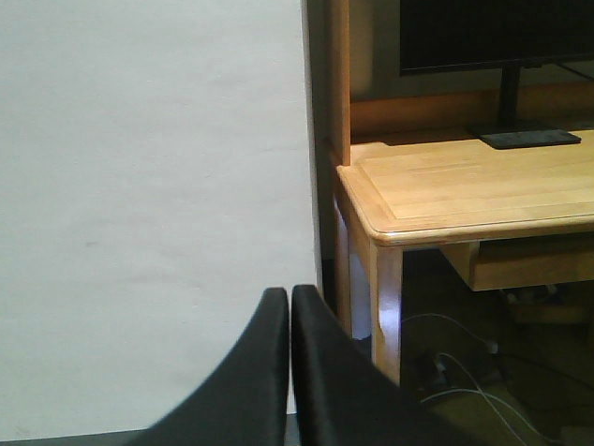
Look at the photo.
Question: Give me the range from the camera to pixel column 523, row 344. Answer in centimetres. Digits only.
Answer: 146.7

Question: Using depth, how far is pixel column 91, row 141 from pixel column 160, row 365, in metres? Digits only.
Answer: 0.520

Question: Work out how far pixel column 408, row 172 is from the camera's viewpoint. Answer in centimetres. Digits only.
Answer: 83.1

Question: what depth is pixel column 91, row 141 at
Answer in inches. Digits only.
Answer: 32.8

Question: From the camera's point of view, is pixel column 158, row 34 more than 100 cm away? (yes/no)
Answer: no

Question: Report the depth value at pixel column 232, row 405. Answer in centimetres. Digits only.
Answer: 6.9

